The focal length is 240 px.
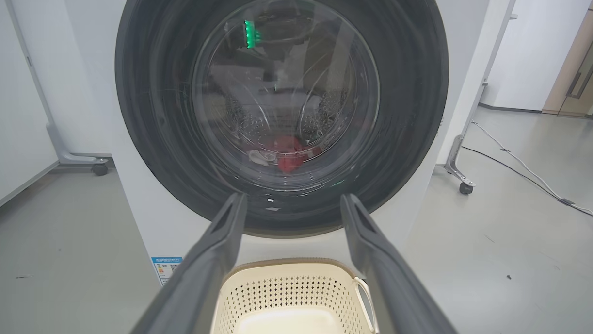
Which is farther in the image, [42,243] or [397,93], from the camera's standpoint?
[42,243]

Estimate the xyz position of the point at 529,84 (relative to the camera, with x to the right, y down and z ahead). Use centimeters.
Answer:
(237.6, -84.5, 226.6)

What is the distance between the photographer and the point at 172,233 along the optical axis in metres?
0.433

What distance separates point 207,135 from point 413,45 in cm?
31.6

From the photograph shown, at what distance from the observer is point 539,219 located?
33.76 inches

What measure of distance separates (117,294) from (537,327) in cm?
95.5

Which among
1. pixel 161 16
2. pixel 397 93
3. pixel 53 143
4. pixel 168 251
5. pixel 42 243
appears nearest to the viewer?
pixel 161 16

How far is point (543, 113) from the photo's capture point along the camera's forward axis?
94.63 inches

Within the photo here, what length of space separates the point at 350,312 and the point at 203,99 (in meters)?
0.454

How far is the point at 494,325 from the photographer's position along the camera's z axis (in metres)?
0.506

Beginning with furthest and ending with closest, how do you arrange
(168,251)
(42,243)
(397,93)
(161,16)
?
1. (42,243)
2. (168,251)
3. (397,93)
4. (161,16)

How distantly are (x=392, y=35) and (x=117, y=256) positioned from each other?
0.789 meters

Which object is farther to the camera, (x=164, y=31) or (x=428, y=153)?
(x=428, y=153)

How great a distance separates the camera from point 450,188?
101.4 centimetres

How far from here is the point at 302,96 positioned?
0.388 m

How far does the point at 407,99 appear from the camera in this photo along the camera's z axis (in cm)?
32.9

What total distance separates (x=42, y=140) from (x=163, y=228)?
0.801 metres

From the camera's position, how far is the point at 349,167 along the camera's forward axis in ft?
1.303

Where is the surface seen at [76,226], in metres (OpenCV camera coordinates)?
(-0.666, 0.180, 0.692)

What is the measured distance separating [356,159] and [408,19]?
208 millimetres

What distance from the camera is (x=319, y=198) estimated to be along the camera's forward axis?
1.296 feet

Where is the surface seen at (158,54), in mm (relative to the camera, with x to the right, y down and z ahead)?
(-166, -135, 277)

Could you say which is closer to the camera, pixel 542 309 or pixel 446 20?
pixel 446 20
